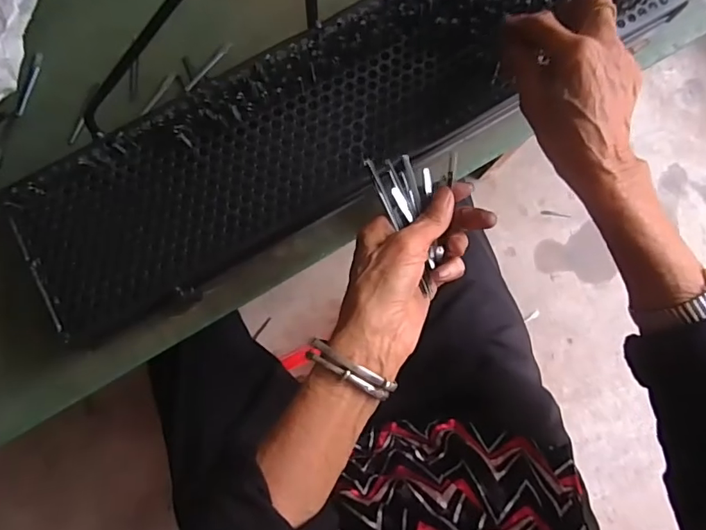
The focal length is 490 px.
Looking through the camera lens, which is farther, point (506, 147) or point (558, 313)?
point (558, 313)

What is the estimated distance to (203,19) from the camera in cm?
50.1

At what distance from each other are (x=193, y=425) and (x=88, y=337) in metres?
0.162

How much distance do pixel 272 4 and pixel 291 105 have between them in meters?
0.154

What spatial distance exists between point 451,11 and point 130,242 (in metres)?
0.328

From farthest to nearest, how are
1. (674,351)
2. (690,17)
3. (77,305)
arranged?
(690,17)
(77,305)
(674,351)

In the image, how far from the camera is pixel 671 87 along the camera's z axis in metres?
1.194

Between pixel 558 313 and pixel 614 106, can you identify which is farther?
pixel 558 313

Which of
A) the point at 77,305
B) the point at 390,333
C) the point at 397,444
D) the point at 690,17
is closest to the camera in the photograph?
the point at 390,333

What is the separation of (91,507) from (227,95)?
94.4 cm

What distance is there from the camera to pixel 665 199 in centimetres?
113.0

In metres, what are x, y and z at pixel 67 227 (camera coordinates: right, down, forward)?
(-0.235, -0.031, 0.403)

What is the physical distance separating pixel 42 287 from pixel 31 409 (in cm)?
12.8

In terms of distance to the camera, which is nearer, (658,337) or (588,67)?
(588,67)

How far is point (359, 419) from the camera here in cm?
31.2

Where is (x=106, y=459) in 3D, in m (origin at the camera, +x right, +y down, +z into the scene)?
(-0.493, 0.387, 0.995)

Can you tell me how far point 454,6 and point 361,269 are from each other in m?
0.247

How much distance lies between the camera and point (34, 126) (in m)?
0.482

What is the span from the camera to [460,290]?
1.672 ft

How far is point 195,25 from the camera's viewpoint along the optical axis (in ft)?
1.641

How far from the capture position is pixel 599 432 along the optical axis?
3.375 feet

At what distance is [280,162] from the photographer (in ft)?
1.358

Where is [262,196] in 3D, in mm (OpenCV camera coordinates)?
(-76, -58, 412)
